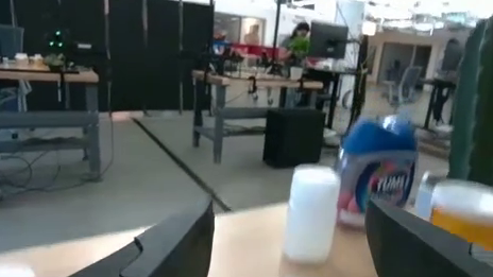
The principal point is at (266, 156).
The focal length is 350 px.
Give me the signed offset of the blue jar from the camera along each of the axes x right, y down, z forward, in inches.
3.5, 0.7, 10.8
